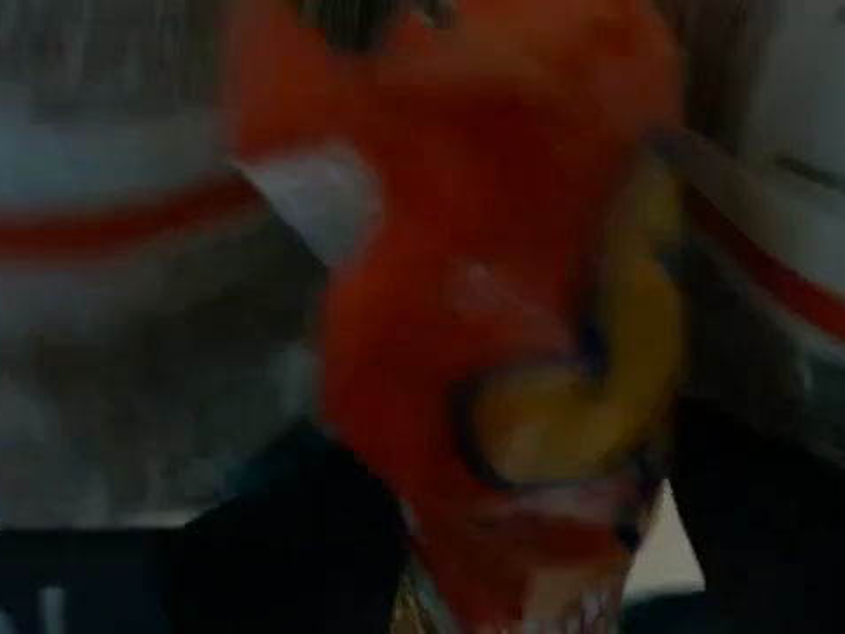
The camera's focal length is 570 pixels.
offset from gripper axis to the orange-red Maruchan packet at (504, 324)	left by 0.9 cm, up by 2.6 cm
